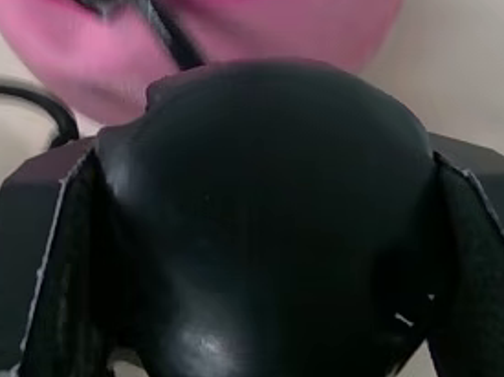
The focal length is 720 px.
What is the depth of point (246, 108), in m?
0.084
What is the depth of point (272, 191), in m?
0.076
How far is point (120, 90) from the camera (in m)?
0.251
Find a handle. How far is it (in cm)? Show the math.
Pixel: (262, 226)
Endpoints: (120, 263), (436, 218)
Size in pixels = √((436 − 120)² + (263 − 218)²) = 319 px
True size ≈ 3.5 cm
Distance from the camera = focal length × true size / size in pixels = 720 × 3.5 / 319 = 7.9 cm
